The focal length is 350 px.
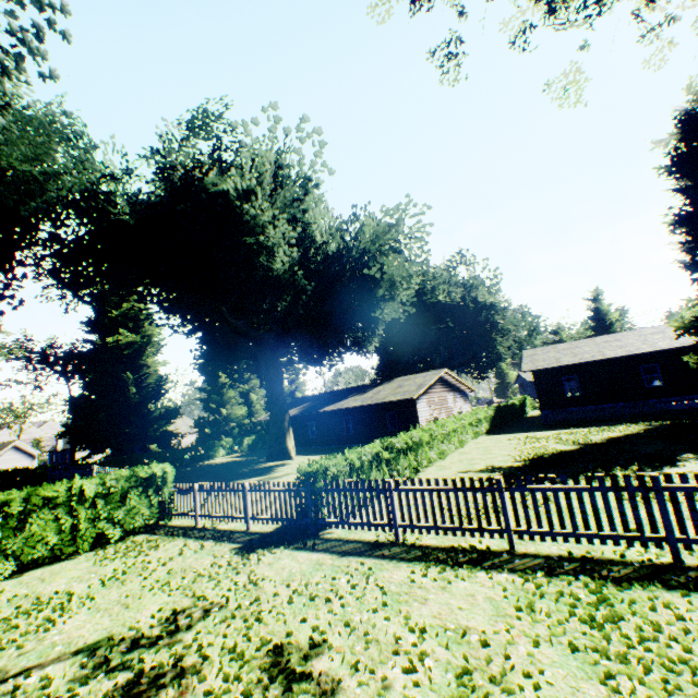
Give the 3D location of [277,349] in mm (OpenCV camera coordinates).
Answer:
(-6045, 46, 29531)

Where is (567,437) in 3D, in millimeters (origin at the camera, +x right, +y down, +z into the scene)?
(12335, 5014, 19688)

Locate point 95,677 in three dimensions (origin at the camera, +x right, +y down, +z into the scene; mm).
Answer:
(-3474, 4505, 4781)

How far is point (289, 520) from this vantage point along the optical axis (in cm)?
995

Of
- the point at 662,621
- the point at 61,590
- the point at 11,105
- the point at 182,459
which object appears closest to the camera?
the point at 662,621

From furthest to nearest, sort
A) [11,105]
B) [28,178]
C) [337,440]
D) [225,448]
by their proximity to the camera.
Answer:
[225,448]
[337,440]
[28,178]
[11,105]

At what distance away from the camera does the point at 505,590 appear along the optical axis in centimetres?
555

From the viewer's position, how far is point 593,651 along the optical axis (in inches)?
160

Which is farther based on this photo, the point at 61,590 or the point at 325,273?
the point at 325,273

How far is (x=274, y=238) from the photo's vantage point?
66.2 ft

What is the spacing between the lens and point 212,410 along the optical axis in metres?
43.9

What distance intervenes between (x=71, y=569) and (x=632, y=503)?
513 inches

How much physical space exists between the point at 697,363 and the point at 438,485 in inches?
928

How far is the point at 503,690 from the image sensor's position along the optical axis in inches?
145

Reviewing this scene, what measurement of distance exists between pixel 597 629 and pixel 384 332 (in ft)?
151

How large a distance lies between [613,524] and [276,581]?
6.39m

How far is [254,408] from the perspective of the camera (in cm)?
4809

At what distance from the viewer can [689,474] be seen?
33.4ft

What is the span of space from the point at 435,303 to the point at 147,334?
36.0 metres

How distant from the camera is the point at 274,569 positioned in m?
7.53

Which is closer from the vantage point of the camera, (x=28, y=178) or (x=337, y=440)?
(x=28, y=178)

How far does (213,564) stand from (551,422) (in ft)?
92.6

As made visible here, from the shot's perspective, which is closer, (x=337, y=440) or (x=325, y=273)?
(x=325, y=273)
